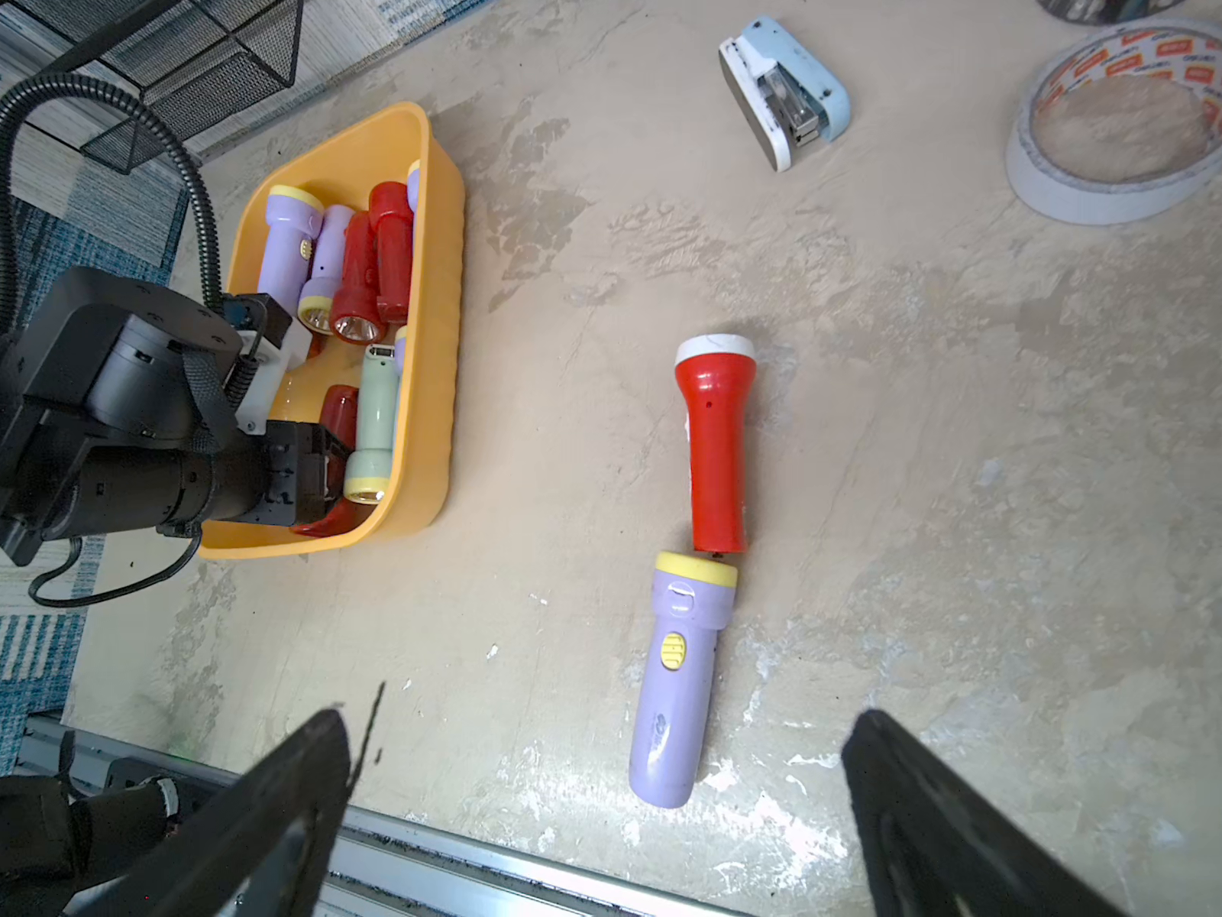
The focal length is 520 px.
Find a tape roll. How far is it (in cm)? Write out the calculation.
Location: (1186, 52)
Edges: (1080, 43), (1187, 197)
Size in pixels = √((1187 − 1080)² + (197 − 43)²) = 188 px
Actual size ≈ 9.4 cm
Depth = focal length × actual size ÷ size in pixels = 520 × 9.4 ÷ 188 = 26.0 cm
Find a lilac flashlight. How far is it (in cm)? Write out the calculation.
Location: (693, 597)
Edges: (645, 676), (710, 687)
Size in pixels = √((710 − 645)² + (687 − 676)²) = 66 px
Actual size ≈ 3.5 cm
Depth = focal length × actual size ÷ size in pixels = 520 × 3.5 ÷ 66 = 27.6 cm
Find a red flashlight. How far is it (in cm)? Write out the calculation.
Location: (712, 358)
Edges: (715, 334), (715, 552)
Size in pixels = 552 − 334 = 218 px
Actual size ≈ 11.5 cm
Depth = focal length × actual size ÷ size in pixels = 520 × 11.5 ÷ 218 = 27.4 cm
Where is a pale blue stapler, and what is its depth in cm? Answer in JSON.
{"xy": [789, 93], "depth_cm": 33.7}
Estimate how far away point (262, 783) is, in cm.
7.5
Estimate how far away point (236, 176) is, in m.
0.707
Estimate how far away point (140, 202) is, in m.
0.751
